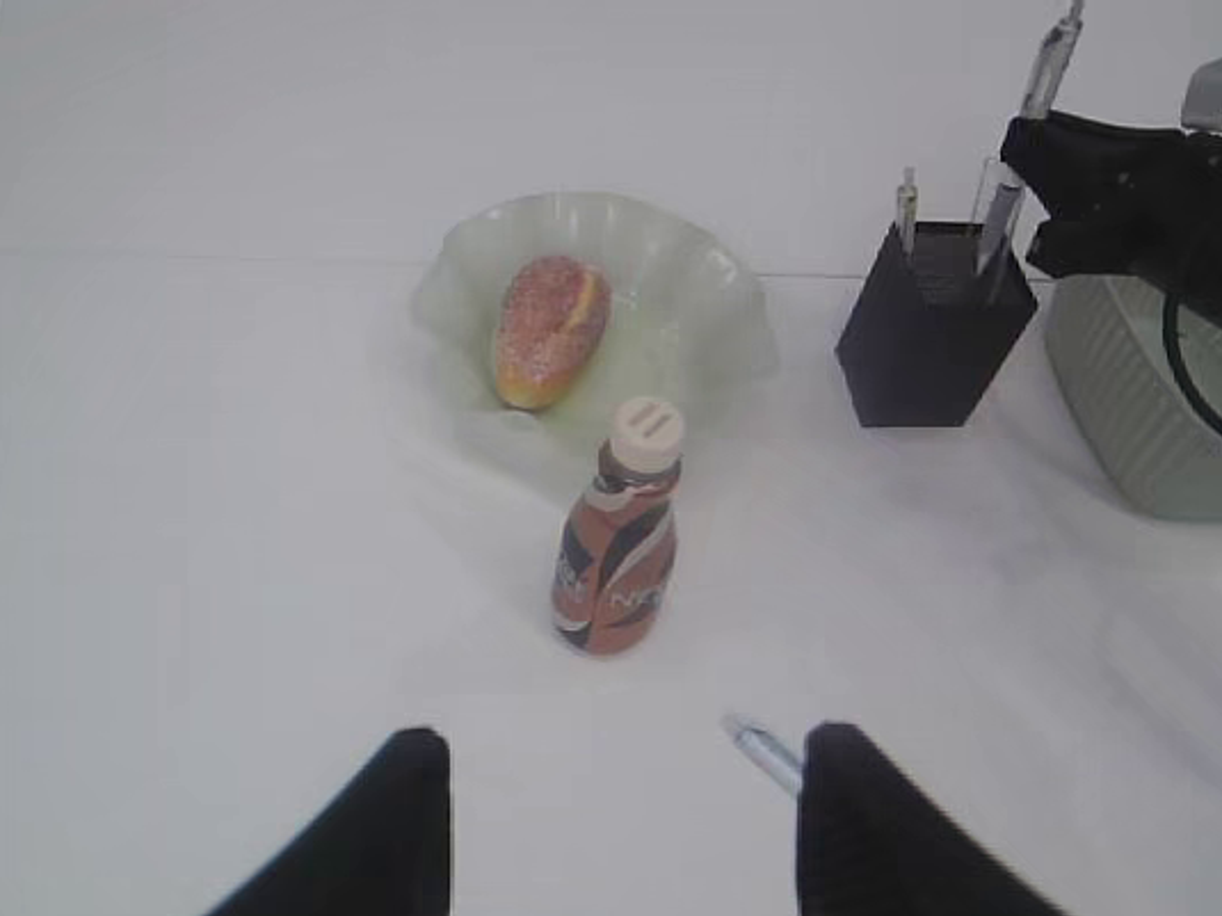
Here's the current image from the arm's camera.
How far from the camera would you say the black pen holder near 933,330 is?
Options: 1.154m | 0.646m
0.646m
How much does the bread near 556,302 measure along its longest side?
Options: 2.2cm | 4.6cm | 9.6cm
9.6cm
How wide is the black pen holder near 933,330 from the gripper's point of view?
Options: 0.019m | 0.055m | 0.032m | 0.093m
0.093m
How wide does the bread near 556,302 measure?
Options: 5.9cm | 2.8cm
5.9cm
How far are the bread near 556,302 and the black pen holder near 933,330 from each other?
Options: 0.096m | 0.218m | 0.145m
0.218m
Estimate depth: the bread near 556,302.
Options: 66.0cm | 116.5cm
66.0cm
